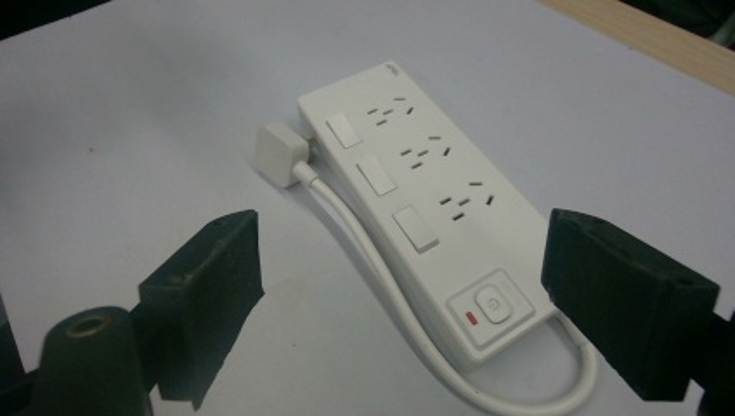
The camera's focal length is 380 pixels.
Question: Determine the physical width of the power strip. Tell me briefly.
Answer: roughly 8.9 centimeters

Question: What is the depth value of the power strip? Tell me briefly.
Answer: That's 21.6 centimeters.

